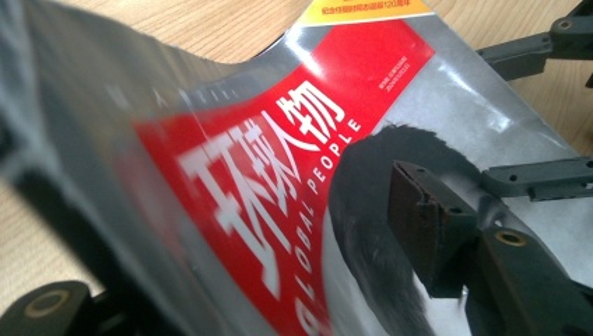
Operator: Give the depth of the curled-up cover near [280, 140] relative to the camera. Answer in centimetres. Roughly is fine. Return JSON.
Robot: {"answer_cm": 14}
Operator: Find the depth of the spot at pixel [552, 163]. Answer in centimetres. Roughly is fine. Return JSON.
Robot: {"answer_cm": 13}
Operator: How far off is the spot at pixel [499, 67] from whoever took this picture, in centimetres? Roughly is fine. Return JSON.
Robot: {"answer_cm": 16}
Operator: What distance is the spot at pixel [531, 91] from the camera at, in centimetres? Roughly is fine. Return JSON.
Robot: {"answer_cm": 20}
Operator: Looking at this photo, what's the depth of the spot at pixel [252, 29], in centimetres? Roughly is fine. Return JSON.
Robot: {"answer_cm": 16}
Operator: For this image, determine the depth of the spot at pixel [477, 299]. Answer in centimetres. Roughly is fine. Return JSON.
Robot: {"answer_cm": 6}
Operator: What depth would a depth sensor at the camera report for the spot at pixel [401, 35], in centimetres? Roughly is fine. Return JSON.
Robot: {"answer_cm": 15}
